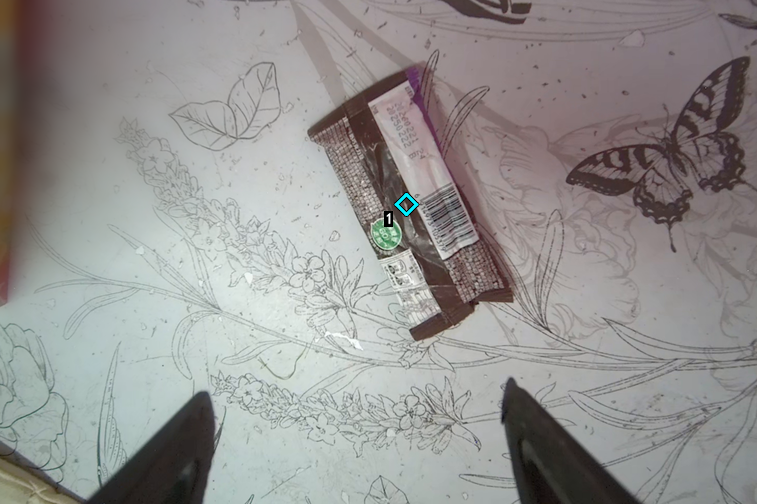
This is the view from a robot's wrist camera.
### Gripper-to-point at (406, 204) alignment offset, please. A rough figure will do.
Right 0.03 m and up 0.01 m

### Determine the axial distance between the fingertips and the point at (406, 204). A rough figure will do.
0.09 m

